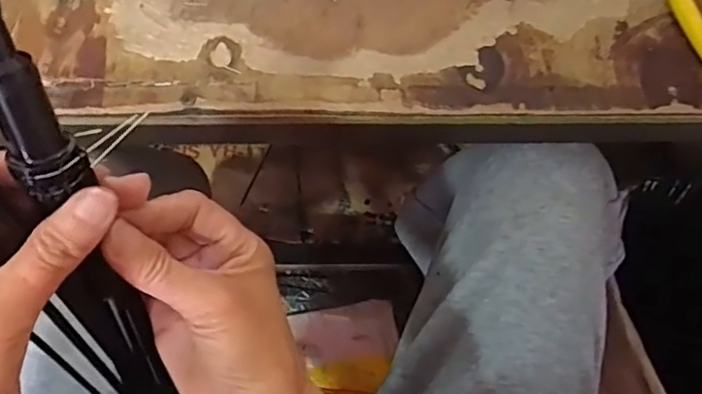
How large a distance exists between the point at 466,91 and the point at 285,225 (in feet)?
2.405

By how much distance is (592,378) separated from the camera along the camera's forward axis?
1.335ft

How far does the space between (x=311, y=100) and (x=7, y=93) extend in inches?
7.78

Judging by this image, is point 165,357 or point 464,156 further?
point 464,156

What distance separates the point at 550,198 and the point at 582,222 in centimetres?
2.7

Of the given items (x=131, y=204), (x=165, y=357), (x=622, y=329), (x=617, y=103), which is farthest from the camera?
(x=622, y=329)

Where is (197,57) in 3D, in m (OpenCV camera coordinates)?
(-0.099, -0.090, 0.383)

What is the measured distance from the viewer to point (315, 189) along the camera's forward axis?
3.577ft

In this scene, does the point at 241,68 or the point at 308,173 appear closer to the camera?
the point at 241,68

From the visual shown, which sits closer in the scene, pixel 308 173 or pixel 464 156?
pixel 464 156

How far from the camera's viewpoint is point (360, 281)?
3.314 ft

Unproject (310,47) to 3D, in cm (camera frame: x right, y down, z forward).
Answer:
(-2.6, -9.8, 38.6)

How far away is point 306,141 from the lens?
1.099 metres

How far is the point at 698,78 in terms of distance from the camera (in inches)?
14.68

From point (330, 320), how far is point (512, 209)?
68.3 cm

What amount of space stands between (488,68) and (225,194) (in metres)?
0.772

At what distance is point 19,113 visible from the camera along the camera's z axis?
0.673 ft

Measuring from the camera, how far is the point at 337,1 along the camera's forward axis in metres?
0.397

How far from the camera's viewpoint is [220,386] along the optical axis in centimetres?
27.9

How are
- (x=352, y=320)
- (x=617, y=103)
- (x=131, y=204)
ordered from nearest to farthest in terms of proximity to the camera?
(x=131, y=204), (x=617, y=103), (x=352, y=320)

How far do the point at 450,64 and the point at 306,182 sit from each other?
727mm

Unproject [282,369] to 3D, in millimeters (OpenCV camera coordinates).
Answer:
(-32, 79, 280)

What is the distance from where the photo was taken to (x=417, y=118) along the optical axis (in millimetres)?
377
